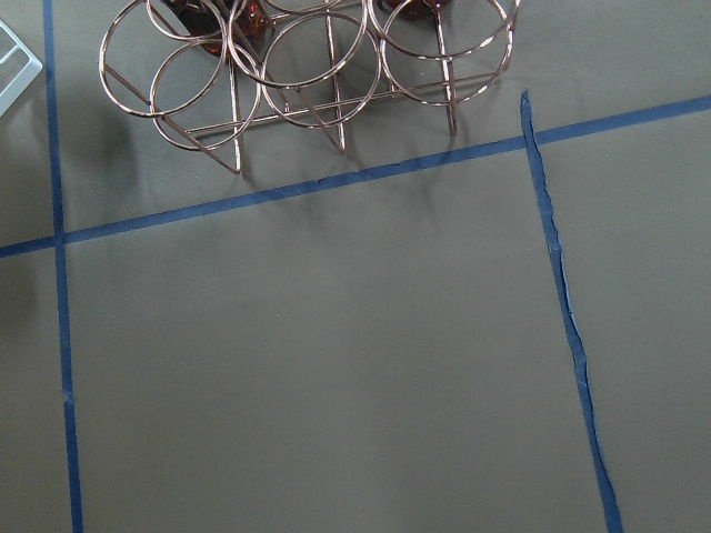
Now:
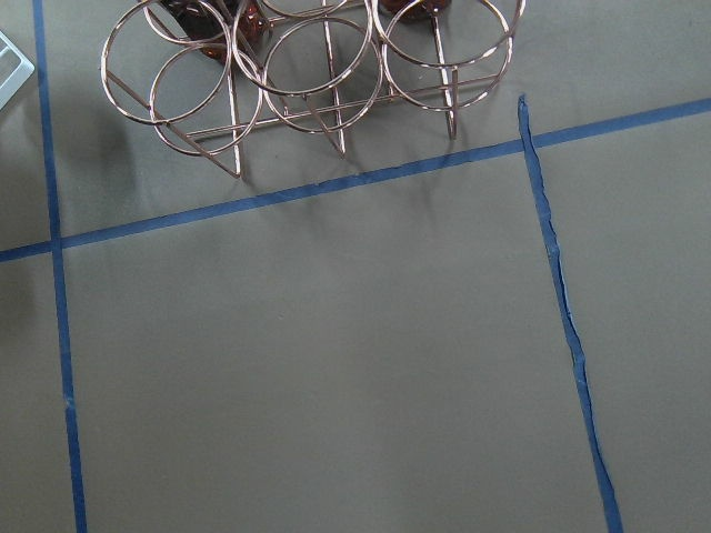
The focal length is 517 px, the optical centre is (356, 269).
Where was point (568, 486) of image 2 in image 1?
[568, 491]
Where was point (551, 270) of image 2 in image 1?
[553, 269]
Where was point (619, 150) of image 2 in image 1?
[624, 147]
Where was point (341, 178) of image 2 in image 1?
[341, 174]
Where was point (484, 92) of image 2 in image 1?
[484, 86]
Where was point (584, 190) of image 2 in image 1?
[588, 187]
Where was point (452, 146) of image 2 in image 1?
[453, 142]
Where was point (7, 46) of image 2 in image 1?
[16, 44]
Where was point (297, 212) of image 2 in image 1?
[296, 209]
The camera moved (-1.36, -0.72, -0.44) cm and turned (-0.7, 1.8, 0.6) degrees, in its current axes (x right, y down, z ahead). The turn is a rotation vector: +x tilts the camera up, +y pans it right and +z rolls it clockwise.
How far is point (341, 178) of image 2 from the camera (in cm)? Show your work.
In image 1: (341, 174)
Lens distortion: small
With the camera's turn undone = (341, 174) rotated by (0.7, -1.8, -0.6) degrees = (324, 168)
Shift in x = 324 - 341 = -17 px
Pixels from centre = 324 - 356 = -32 px
Depth = (focal length · move right - pixels from centre · move ahead) / shift = (517 · (-1.36) - (-32) · (-0.44)) / (-17) = (-703.12 - 14.08) / (-17) = -717.2 / (-17) = 42.2 cm
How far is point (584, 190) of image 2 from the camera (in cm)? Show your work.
In image 1: (588, 187)
Lens distortion: small
With the camera's turn undone = (588, 187) rotated by (0.7, -1.8, -0.6) degrees = (568, 179)
Shift in x = 568 - 584 = -16 px
Pixels from centre = 568 - 356 = 212 px
Depth = (focal length · move right - pixels from centre · move ahead) / shift = (517 · (-1.36) - 212 · (-0.44)) / (-16) = (-703.12 - (-93.28)) / (-16) = -609.84 / (-16) = 38.1 cm
